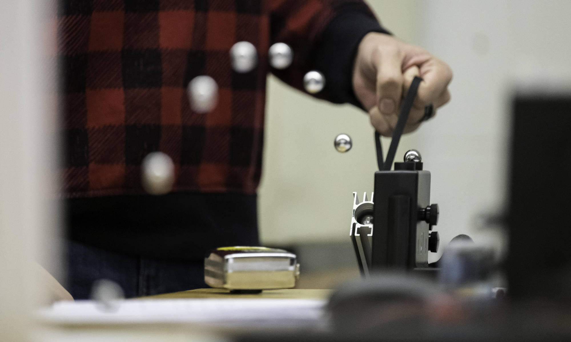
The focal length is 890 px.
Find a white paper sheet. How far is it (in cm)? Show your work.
Position in the image: (187, 311)
Opposite edges: (38, 311), (322, 311)
Span in pixels = 322 - 38 = 284 px
Actual span ~ 21.0 cm
Depth = focal length * actual span / span in pixels = 890 * 21.0 / 284 = 65.8 cm
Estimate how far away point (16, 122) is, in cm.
52.8
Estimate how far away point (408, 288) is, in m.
0.609
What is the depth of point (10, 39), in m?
0.536
